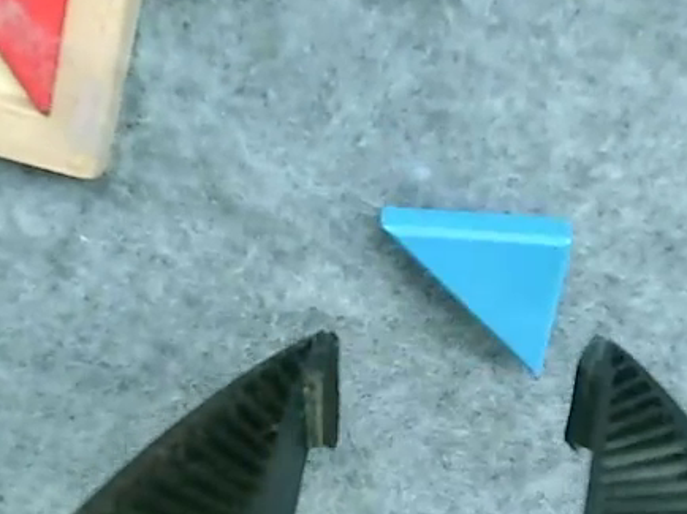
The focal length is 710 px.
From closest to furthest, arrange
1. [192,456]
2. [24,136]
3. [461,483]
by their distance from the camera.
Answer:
[192,456] → [24,136] → [461,483]

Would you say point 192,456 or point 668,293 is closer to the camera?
point 192,456

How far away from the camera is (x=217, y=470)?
9.3 centimetres

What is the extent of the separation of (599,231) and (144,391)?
10.0 cm

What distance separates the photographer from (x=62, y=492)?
0.539 ft

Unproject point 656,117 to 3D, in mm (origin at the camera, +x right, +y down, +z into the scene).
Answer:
(60, -27, 132)

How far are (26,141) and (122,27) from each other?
0.088 feet

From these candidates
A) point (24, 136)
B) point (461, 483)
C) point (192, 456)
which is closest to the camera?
point (192, 456)

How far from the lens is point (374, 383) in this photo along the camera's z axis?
15.4cm

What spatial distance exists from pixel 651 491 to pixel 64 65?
0.112 meters

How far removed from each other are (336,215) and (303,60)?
0.030 metres

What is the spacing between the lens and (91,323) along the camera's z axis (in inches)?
5.89

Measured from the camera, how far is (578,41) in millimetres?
128

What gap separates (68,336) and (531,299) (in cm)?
9.3

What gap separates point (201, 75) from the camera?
132mm

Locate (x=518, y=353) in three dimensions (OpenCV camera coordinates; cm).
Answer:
(3.5, 1.9, 14.2)

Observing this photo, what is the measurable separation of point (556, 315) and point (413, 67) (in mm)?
59

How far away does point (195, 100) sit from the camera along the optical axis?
134 mm

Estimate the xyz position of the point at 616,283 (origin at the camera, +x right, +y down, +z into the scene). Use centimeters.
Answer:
(5.6, 0.6, 14.4)

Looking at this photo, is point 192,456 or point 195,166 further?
point 195,166

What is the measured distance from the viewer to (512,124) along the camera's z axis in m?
0.133

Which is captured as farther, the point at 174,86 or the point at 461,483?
the point at 461,483

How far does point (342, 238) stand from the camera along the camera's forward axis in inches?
5.60
